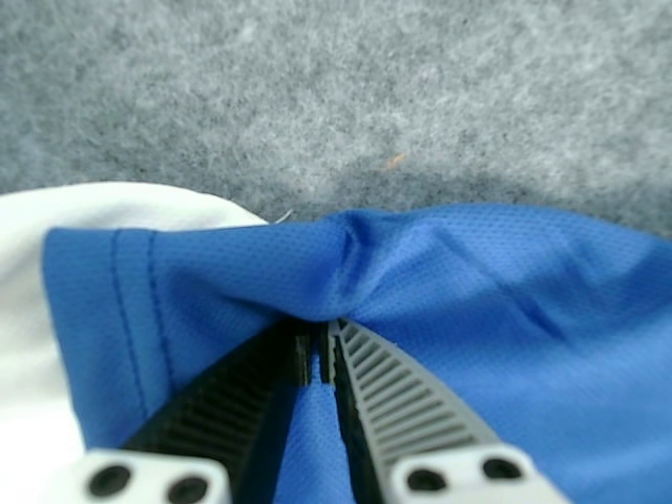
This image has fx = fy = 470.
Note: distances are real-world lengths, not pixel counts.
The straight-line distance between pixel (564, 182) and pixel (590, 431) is 7.0cm.
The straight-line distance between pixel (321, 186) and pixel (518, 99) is 4.3cm.
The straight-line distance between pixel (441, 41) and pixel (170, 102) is 5.5cm.
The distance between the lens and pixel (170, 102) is 9.6cm.
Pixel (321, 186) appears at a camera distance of 10.0cm.
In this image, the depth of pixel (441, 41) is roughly 9.2cm.
